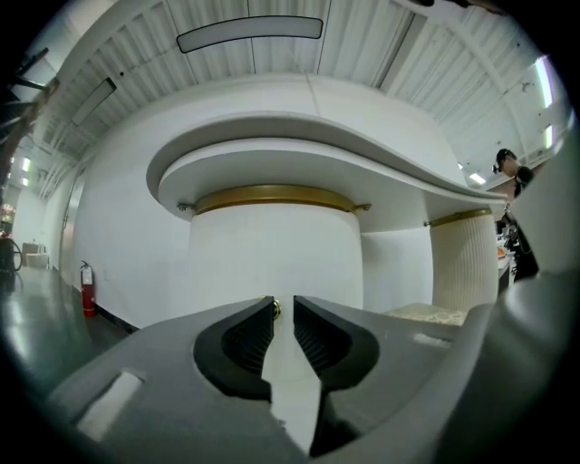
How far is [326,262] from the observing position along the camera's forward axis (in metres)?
0.161

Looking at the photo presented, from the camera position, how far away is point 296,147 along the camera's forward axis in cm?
11.4

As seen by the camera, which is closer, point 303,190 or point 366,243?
point 303,190

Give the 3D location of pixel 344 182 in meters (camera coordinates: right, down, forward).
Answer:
(0.073, -0.062, 0.165)

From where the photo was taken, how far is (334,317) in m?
0.073

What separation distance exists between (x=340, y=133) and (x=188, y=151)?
0.154 meters

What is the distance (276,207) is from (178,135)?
0.428ft

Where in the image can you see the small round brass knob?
[275, 308]

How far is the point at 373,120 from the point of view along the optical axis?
0.924 meters

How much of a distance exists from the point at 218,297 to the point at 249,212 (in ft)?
0.355

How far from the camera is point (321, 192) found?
183 millimetres

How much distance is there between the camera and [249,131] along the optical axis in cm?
10.4

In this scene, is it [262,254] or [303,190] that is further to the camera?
[303,190]

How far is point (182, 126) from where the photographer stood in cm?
82.5

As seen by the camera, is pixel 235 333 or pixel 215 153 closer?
pixel 235 333

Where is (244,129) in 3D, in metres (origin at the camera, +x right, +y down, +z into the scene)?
(-0.038, -0.089, 0.101)

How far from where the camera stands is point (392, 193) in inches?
7.43

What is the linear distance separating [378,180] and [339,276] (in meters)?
0.136
